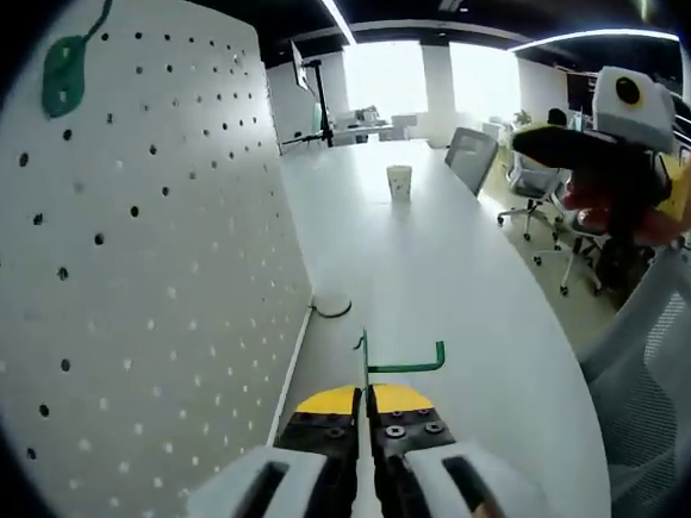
lens-to-surface at (492, 111) distance (inches)	160.5
the surface at (502, 181) observed depth (inches)	110.9
the surface at (282, 309) z-depth (inches)	10.5
